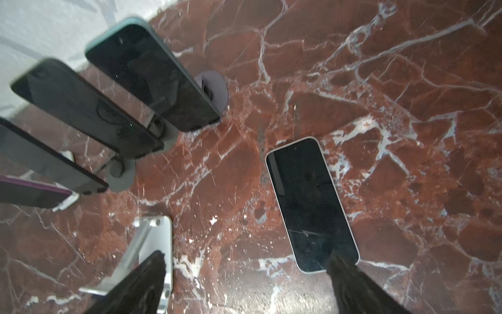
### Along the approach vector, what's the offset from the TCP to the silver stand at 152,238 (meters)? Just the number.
0.146

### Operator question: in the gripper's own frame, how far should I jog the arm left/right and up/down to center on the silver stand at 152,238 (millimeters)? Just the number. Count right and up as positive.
(-149, -155)

